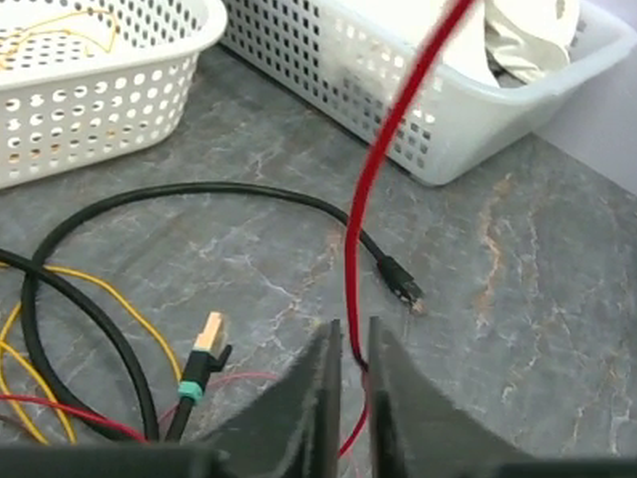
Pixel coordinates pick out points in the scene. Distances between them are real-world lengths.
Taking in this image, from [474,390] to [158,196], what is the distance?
221 mm

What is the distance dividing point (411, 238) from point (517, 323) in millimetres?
89

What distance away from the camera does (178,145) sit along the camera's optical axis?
0.439 meters

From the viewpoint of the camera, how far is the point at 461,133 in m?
0.416

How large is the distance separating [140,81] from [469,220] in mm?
236

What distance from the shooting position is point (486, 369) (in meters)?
0.345

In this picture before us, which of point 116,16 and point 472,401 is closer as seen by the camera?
point 472,401

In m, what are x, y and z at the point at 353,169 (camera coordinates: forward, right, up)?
(0.463, 0.026, 0.051)

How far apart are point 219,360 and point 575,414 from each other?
197 mm

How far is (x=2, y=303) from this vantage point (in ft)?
1.033

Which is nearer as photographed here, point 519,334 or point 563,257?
point 519,334

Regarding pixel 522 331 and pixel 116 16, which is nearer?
pixel 522 331

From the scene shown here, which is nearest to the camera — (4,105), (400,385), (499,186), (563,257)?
(400,385)

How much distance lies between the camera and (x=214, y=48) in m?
0.550

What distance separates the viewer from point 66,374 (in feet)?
0.962

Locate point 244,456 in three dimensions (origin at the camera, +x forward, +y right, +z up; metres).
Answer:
(0.072, -0.008, -0.025)

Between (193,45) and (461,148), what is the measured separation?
18.6 centimetres

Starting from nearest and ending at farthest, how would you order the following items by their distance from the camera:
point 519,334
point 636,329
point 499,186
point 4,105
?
point 4,105, point 519,334, point 636,329, point 499,186

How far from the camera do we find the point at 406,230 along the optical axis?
423mm

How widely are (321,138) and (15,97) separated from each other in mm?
224

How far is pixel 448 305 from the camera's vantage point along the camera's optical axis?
377 mm

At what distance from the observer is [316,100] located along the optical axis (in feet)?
1.627

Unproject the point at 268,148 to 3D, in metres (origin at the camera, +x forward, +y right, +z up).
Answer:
(0.459, -0.035, 0.065)
